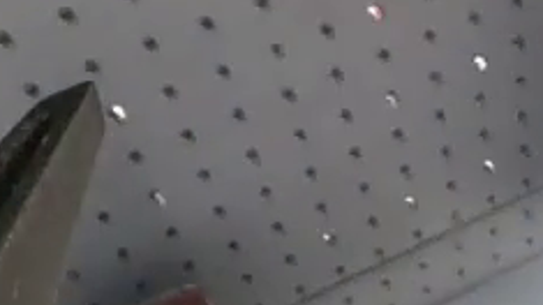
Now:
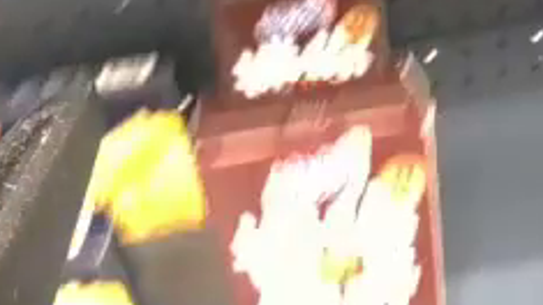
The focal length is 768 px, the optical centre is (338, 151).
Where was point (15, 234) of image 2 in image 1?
on the gripper
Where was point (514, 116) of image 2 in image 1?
out of view
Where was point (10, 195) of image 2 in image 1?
on the gripper
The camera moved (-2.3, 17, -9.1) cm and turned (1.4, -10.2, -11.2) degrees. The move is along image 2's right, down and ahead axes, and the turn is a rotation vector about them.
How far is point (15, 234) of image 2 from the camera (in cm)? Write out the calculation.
In image 1: it moves with the camera, so can't triangulate
Depth ≈ 8.0 cm
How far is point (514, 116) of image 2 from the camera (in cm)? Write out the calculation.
In image 1: out of view, so can't triangulate
Depth ≈ 52.0 cm
